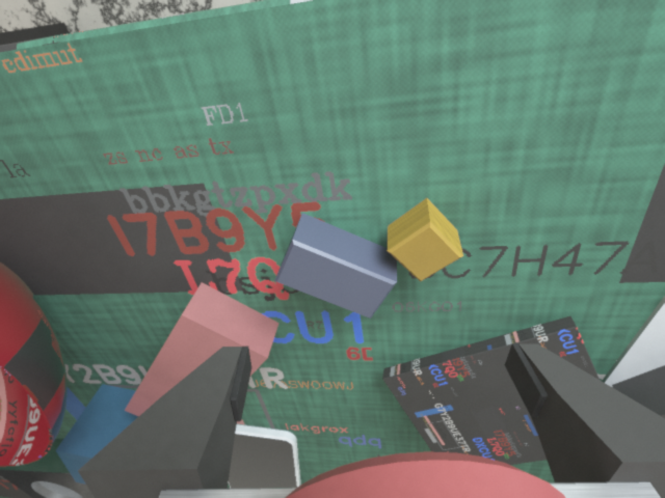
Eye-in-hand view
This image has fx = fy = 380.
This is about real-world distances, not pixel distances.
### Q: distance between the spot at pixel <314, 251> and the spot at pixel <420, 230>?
4.6 centimetres

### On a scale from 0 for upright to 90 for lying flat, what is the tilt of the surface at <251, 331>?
0 degrees

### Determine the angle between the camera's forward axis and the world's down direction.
37 degrees

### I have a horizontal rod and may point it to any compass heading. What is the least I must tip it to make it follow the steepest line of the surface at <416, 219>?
90 degrees

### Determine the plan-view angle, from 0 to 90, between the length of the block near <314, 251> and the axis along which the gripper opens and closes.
22 degrees

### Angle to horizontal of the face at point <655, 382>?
90 degrees

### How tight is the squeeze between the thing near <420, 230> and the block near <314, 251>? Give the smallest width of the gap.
0.7 centimetres

